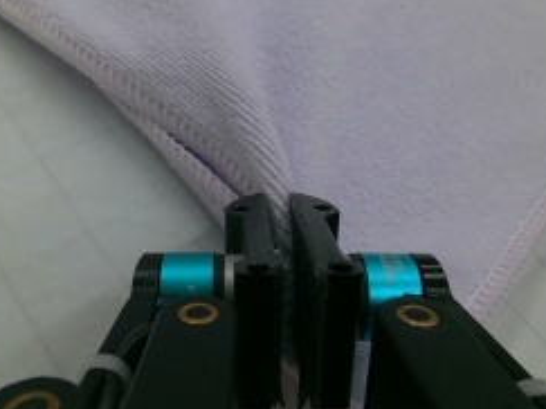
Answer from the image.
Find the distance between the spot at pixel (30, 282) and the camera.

approximately 9.6 cm

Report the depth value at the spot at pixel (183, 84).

approximately 11.0 cm

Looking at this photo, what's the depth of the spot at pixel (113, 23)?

approximately 12.1 cm

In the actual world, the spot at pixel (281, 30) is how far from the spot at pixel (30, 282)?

approximately 11.1 cm

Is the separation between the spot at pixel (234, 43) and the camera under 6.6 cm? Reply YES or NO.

NO

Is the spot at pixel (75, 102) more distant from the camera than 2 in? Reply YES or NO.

YES

